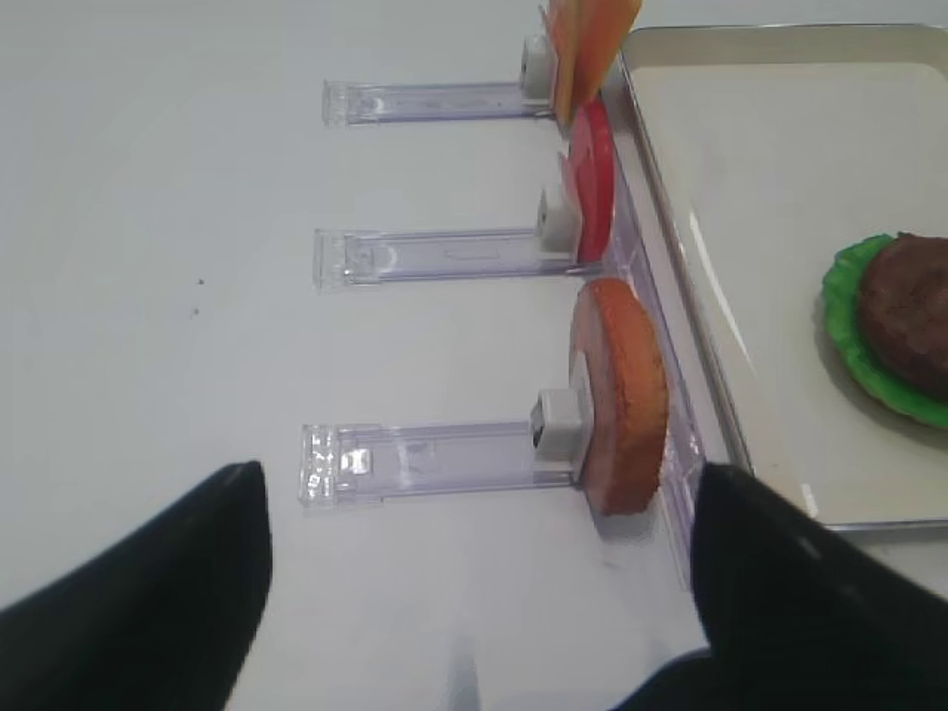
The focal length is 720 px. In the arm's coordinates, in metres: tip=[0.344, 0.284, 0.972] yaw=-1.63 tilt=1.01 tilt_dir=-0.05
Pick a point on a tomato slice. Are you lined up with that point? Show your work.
Tomato slice: pixel (593, 179)
Where the gripper would land, going straight down: (484, 703)
Offset right in the picture ≈ 0.059 m
Offset up in the picture ≈ 0.222 m
Picture right, in the arm's axes = (cos(yaw), sin(yaw)) = (cos(-1.63), sin(-1.63)) = (-0.059, -0.998)
Picture up, in the arm's axes = (-sin(yaw), cos(yaw)) = (0.998, -0.059)
Move = offset right × picture right + offset up × picture up = 0.059 × (-0.059, -0.998) + 0.222 × (0.998, -0.059) = (0.218, -0.072) m
New position = tip + move = (0.344, 0.284) + (0.218, -0.072) = (0.562, 0.212) m
Length of the move = √(0.218² + (-0.072)²) = 0.230 m
Lined up (within 0.02 m)? 0.230 ≥ 0.02, so no
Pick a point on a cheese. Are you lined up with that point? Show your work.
Cheese: pixel (584, 43)
Where the gripper would land, going straight down: (484, 703)
Offset right in the picture ≈ 0.067 m
Offset up in the picture ≈ 0.343 m
Picture right, in the arm's axes = (cos(yaw), sin(yaw)) = (cos(-1.63), sin(-1.63)) = (-0.059, -0.998)
Picture up, in the arm's axes = (-sin(yaw), cos(yaw)) = (0.998, -0.059)
Move = offset right × picture right + offset up × picture up = 0.067 × (-0.059, -0.998) + 0.343 × (0.998, -0.059) = (0.338, -0.087) m
New position = tip + move = (0.344, 0.284) + (0.338, -0.087) = (0.682, 0.197) m
Length of the move = √(0.338² + (-0.087)²) = 0.349 m
Lined up (within 0.02 m)? 0.349 ≥ 0.02, so no
